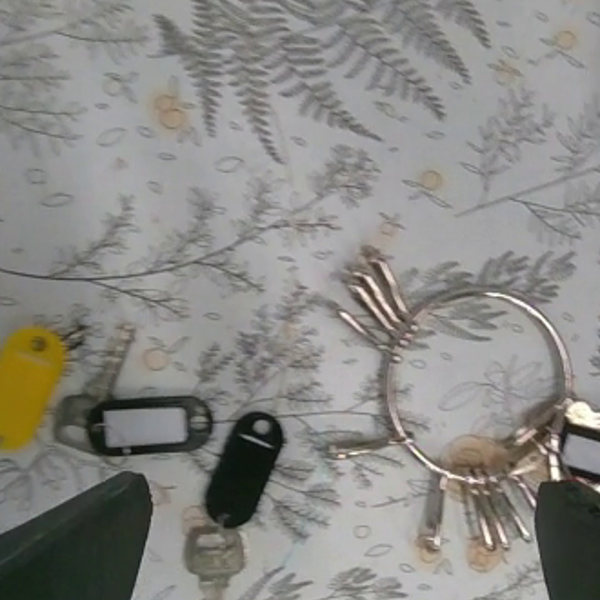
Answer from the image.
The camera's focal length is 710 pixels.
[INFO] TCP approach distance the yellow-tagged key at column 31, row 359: 10.1 centimetres
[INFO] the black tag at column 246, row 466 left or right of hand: Left
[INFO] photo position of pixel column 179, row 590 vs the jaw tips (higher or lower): Lower
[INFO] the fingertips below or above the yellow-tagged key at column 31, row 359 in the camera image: Below
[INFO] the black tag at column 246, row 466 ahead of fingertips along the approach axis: 8.3 centimetres
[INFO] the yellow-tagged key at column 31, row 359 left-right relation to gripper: Left
